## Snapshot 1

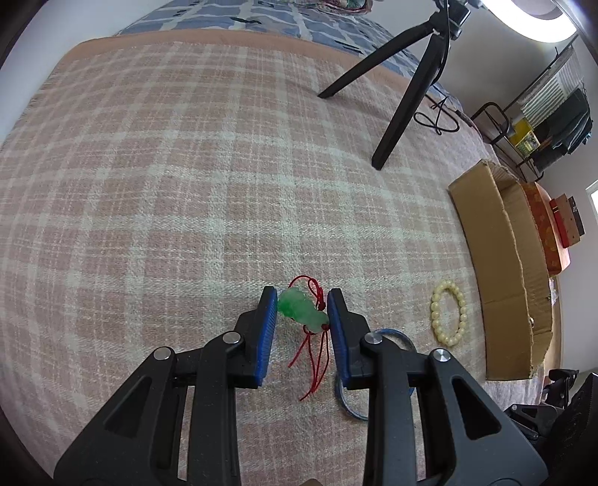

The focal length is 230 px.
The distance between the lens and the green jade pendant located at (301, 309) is 12.2 cm.
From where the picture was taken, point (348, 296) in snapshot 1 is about 14.8 cm away.
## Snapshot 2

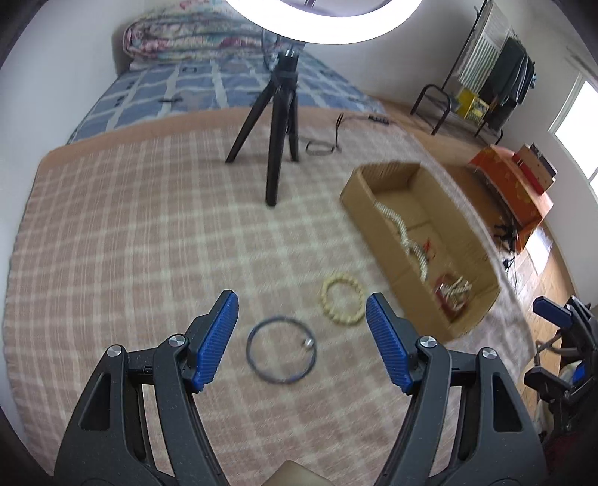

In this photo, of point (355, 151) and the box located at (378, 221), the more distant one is point (355, 151).
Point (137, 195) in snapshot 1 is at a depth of 12.5 cm.
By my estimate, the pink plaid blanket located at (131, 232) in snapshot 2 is 23.9 cm from the camera.
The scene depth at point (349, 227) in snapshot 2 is 32.1 cm.
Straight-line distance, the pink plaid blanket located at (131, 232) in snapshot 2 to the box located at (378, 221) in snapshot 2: 31.4 cm.
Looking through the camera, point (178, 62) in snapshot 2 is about 66.2 cm away.
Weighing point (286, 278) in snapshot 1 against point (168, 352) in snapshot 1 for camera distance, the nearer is point (168, 352) in snapshot 1.
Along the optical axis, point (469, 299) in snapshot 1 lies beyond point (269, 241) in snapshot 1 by 4.3 cm.
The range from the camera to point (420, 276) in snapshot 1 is 17.5 cm.
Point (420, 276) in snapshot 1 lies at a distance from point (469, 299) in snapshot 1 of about 8.4 cm.
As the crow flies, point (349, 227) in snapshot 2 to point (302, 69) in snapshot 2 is 86.0 cm.
